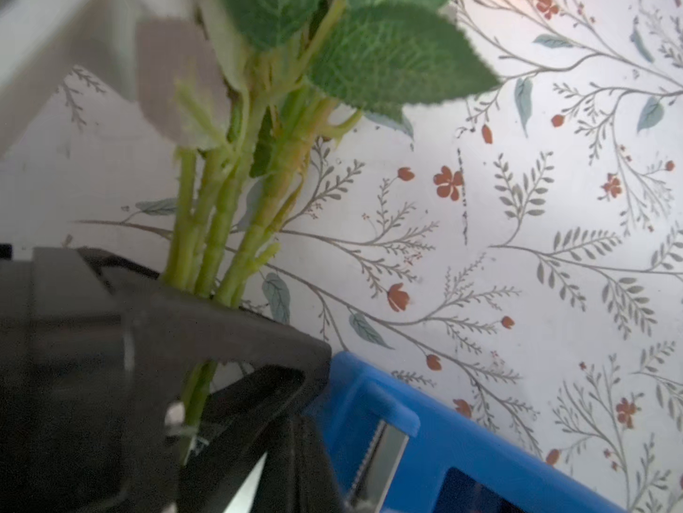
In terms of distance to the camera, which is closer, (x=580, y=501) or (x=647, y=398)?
(x=580, y=501)

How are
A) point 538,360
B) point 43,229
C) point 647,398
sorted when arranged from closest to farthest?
point 43,229
point 538,360
point 647,398

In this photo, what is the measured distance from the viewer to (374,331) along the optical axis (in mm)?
142

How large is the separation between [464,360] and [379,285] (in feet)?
0.171

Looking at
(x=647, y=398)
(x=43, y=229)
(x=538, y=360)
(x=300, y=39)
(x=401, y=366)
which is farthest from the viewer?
(x=647, y=398)

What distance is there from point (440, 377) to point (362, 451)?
6.1 cm

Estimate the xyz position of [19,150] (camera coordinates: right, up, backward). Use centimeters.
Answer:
(-12.0, 3.7, -10.1)

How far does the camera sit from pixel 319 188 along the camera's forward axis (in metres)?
0.141

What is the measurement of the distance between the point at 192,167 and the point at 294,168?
0.099 feet

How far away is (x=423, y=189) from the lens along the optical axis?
0.525 feet

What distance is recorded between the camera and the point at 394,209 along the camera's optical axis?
0.153 meters

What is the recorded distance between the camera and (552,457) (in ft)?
0.541

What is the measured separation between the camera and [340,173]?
0.478 ft

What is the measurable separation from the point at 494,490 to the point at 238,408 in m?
0.084

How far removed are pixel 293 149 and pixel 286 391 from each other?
6.9 cm

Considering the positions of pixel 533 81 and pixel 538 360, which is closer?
pixel 538 360

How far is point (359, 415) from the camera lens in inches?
4.15

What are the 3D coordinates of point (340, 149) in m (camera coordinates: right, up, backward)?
(-0.002, 0.046, -0.147)

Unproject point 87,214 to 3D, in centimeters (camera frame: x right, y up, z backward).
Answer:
(-9.6, 1.5, -10.6)

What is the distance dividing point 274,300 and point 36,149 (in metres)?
0.105

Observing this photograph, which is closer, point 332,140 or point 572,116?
point 332,140

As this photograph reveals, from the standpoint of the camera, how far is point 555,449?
0.166 m

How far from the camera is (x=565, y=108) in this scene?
20.1cm
